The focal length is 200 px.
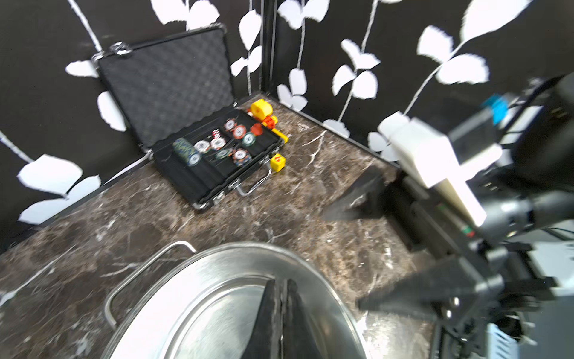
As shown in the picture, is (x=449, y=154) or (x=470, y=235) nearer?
(x=449, y=154)

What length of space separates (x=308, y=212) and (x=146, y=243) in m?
0.345

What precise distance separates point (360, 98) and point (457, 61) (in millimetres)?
235

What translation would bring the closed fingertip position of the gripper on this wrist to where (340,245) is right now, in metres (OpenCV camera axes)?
(0.129, 0.097, 0.351)

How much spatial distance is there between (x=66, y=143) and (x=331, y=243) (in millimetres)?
572

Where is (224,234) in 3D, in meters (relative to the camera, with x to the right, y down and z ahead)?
(-0.123, 0.120, 0.425)

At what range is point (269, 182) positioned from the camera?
52.1 centimetres

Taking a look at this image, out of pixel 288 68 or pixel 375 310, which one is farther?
pixel 288 68

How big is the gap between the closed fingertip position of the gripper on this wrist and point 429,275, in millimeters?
104

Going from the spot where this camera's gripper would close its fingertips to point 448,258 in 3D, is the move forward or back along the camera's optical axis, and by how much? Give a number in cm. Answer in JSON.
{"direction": "forward", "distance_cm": 3.9}

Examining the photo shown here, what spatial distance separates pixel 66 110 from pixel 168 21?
0.260m

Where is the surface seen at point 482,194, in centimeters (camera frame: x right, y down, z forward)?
(16.0, 1.5, 16.0)

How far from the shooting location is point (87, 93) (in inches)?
15.11

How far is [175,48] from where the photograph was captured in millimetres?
446

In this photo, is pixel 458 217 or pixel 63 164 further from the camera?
pixel 63 164

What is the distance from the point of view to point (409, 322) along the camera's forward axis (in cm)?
37.2

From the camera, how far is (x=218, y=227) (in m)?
0.433

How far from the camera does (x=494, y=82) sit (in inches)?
17.50

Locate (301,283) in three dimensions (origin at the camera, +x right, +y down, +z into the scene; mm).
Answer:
(24, 129, 253)

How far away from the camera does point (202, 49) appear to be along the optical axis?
0.494m

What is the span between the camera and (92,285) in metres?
0.350

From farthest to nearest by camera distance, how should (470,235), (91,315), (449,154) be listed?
(91,315), (470,235), (449,154)

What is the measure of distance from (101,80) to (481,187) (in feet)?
1.950

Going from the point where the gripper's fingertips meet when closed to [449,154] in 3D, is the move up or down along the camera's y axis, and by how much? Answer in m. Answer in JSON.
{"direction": "up", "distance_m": 0.060}

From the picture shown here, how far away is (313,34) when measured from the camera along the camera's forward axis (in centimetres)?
60.9

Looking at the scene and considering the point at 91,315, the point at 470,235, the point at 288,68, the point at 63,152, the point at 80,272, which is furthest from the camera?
the point at 288,68

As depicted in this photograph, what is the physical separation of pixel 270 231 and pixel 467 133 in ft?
1.260
